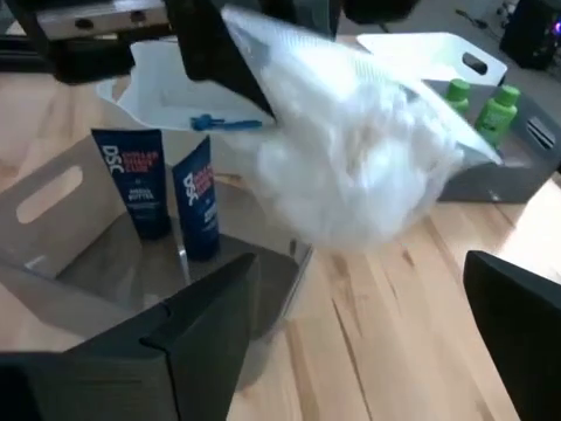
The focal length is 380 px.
Query: How far do the fingertips need to slide left or right to match up with the green bottle near [498, 111]?
Result: 0.179 m right or so.
Query: How far does the hand have to reach forward to get level with the green bottle near [498, 111]?
Result: The green bottle near [498, 111]: 0.355 m.
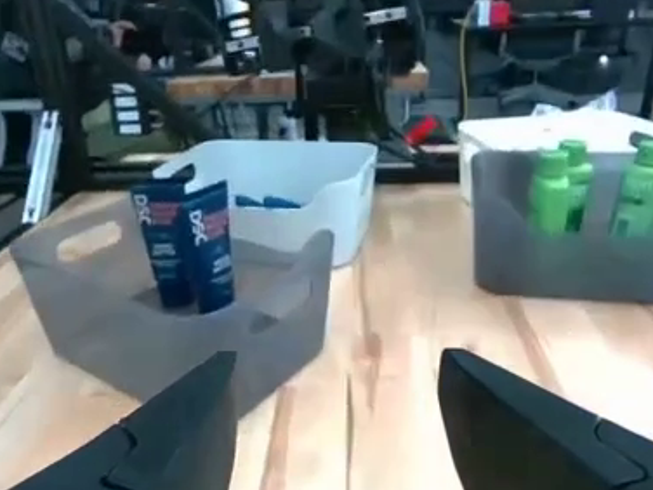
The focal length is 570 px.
Query: How far do the fingertips need to slide left or right to match up with the grey tray near [136, 343]?
Result: 0.101 m left or so.
Query: How far does the hand have to reach forward to get level with the grey tray near [136, 343]?
Result: The grey tray near [136, 343]: 0.187 m.
